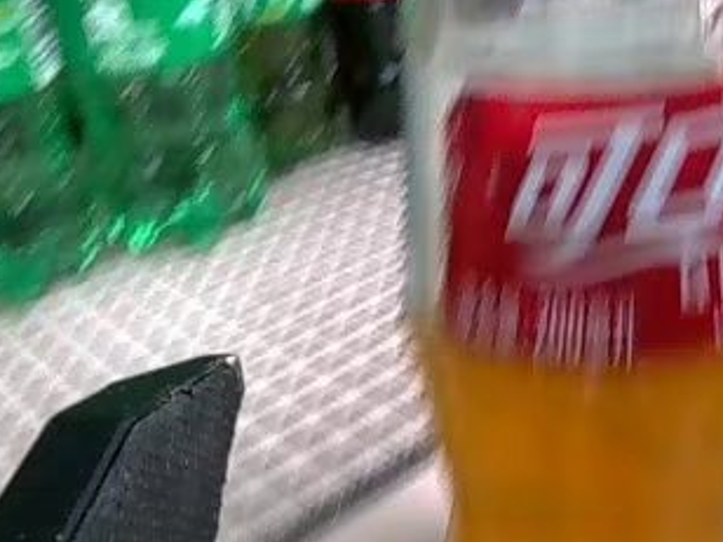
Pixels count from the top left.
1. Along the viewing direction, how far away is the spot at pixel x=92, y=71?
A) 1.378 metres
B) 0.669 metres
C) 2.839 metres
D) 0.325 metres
D
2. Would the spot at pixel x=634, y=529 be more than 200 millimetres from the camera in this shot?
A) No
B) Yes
A
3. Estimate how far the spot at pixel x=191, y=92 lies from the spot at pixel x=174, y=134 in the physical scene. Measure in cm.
1.7 centimetres
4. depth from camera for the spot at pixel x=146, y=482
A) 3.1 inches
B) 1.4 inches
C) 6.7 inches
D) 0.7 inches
A
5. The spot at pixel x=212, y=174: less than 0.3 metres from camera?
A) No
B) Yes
A
